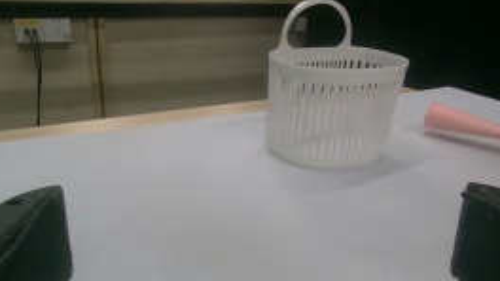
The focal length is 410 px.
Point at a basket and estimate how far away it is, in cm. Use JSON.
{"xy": [336, 84], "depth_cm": 33.8}
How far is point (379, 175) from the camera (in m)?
0.38
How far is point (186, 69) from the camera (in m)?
1.60
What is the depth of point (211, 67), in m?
1.64
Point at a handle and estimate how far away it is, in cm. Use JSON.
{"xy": [315, 0], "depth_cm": 39.2}
